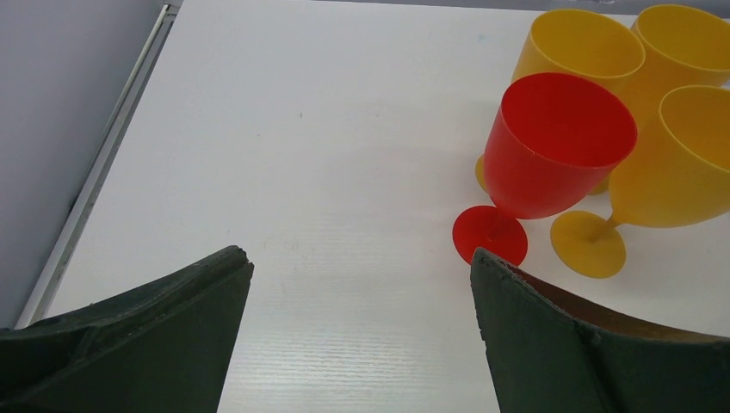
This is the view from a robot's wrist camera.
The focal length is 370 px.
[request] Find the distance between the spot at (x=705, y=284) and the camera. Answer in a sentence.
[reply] It's about 36 centimetres away.
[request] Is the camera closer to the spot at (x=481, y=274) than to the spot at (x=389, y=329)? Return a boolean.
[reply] true
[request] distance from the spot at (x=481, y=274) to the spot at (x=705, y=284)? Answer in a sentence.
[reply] They're about 37 centimetres apart.
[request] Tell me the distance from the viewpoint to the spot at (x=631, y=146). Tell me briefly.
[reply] 22 centimetres or so.
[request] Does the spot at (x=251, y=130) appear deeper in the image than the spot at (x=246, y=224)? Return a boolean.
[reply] true
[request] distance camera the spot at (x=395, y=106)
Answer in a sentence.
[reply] It's 46 centimetres away.
